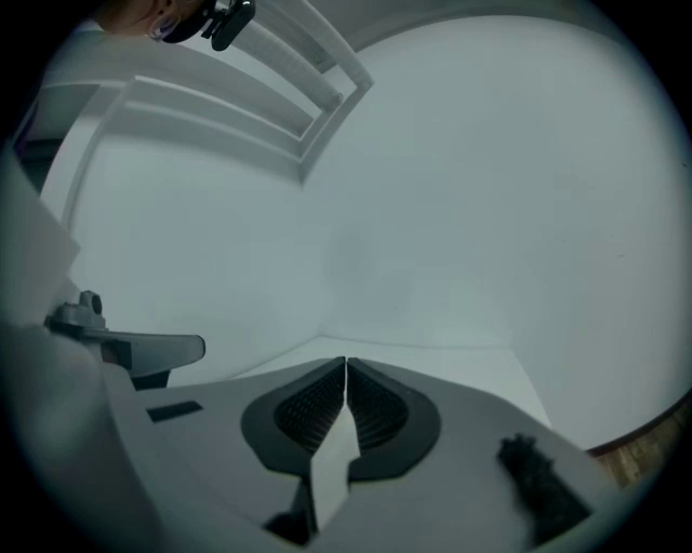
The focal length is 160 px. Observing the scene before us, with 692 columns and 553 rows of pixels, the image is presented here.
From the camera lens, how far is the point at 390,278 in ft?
1.90

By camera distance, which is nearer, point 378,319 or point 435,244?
point 435,244

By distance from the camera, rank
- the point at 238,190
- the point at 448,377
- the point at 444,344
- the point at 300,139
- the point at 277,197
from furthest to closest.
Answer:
the point at 300,139
the point at 277,197
the point at 238,190
the point at 444,344
the point at 448,377

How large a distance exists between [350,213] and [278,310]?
1.662 feet

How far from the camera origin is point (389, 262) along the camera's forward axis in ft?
1.90

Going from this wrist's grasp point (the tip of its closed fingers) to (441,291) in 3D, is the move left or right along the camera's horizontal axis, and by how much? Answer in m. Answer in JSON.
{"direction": "right", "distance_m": 0.310}

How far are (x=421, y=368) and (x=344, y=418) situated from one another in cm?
25.4

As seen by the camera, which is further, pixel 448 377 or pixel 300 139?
pixel 300 139

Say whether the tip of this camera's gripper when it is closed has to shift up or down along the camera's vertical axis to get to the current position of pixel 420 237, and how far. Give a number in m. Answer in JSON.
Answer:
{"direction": "up", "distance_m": 0.181}

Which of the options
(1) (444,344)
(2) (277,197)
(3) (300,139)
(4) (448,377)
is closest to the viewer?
(4) (448,377)

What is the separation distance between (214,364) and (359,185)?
2.798 feet

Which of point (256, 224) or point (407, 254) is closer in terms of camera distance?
point (407, 254)

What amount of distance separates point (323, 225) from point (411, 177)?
1.397ft

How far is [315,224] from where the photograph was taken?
773mm

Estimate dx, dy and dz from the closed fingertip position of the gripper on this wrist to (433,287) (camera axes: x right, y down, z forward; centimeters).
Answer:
(28.6, -1.2, 39.2)

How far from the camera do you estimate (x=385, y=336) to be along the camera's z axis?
599mm

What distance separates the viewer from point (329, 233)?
2.378 feet

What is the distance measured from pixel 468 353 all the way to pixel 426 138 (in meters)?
0.75

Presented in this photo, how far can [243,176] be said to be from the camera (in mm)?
555

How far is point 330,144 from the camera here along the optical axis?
27.57 inches

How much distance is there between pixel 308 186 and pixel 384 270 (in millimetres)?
603

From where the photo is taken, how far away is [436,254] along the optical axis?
487mm

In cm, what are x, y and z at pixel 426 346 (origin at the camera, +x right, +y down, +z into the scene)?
(27.6, 24.8, 51.3)

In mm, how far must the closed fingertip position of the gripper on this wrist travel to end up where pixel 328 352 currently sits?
549

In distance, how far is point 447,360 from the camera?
413 millimetres

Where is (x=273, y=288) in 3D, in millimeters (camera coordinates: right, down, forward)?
(-307, 56, 636)

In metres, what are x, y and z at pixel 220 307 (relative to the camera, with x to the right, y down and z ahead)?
(-0.426, 0.107, 0.460)
